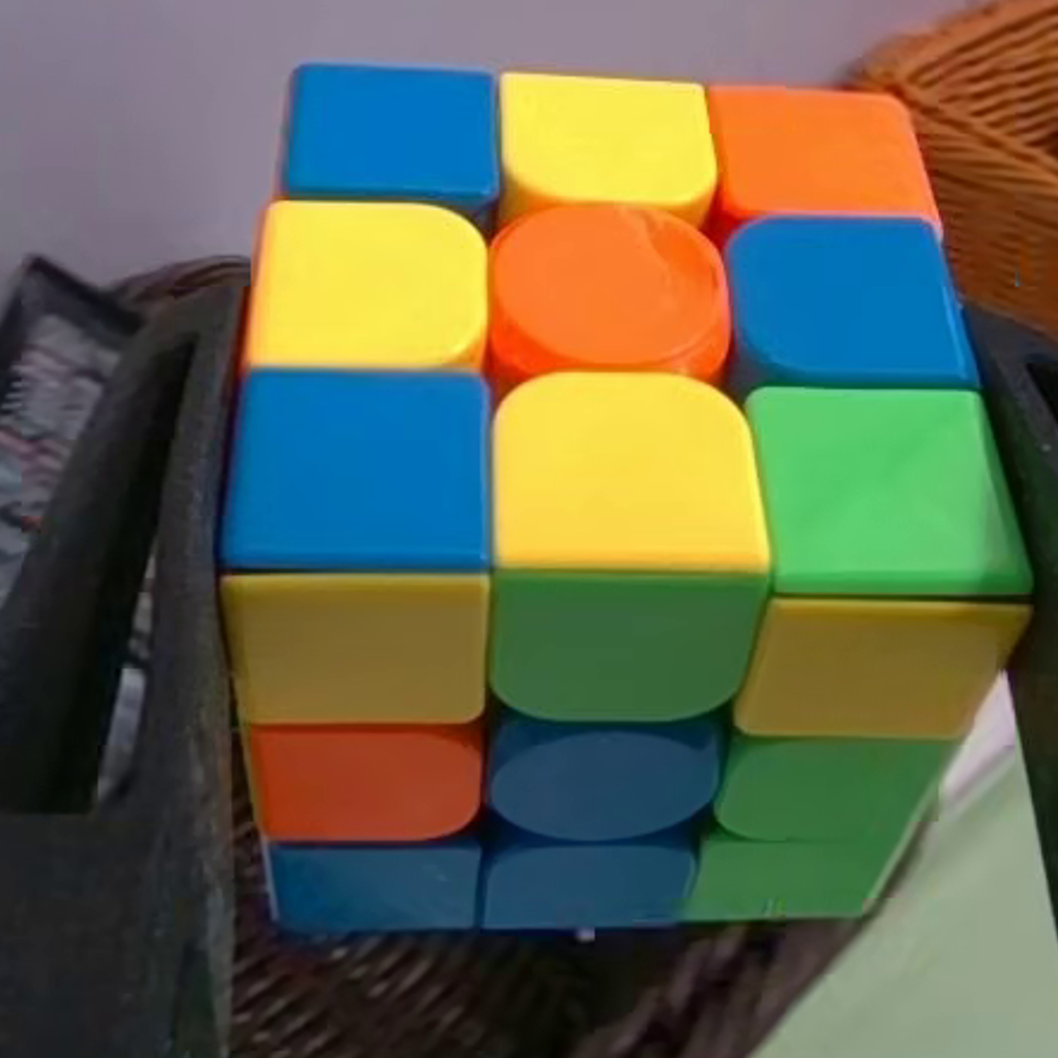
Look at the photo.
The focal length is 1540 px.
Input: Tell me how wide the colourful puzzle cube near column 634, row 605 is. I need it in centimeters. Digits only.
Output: 5.9
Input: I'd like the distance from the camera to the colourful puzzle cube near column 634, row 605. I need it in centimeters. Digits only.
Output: 11.3
